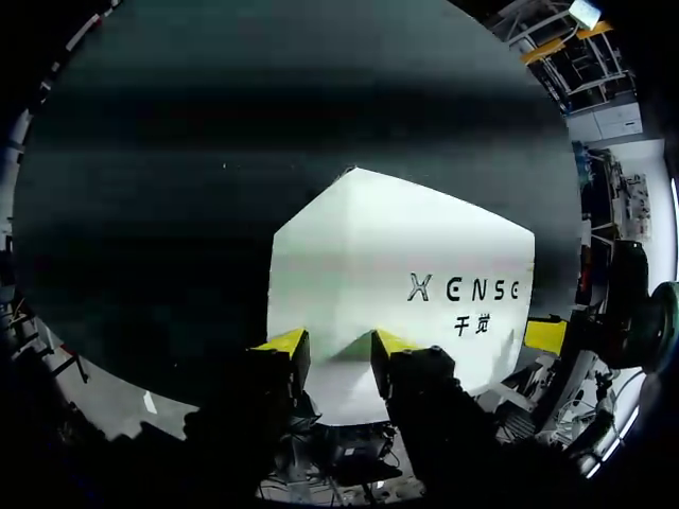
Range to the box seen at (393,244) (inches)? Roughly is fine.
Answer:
4 in.
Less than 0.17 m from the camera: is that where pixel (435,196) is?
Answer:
Yes.
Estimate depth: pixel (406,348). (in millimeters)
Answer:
86 mm.
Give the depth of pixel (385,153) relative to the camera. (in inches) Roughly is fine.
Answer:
6 in.
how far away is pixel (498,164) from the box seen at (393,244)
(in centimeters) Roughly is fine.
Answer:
20 cm.
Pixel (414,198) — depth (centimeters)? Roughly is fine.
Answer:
11 cm.
